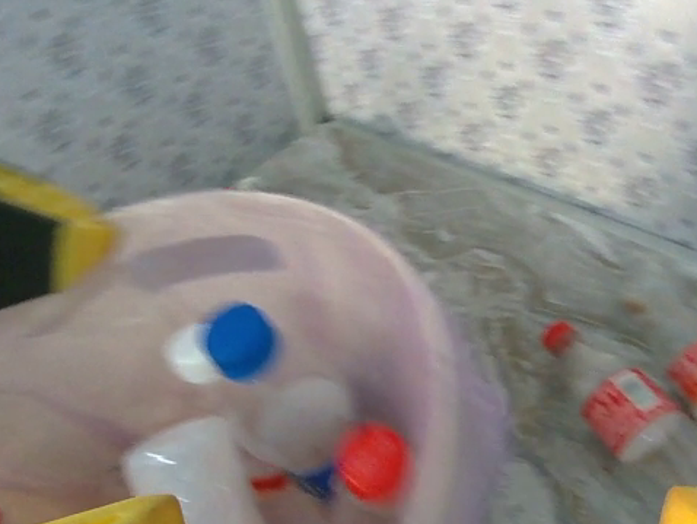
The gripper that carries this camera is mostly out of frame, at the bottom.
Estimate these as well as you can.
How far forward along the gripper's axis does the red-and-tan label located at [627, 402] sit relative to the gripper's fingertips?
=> 0.294 m
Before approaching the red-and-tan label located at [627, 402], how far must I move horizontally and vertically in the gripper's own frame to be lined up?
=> 0.162 m right, 0.183 m down
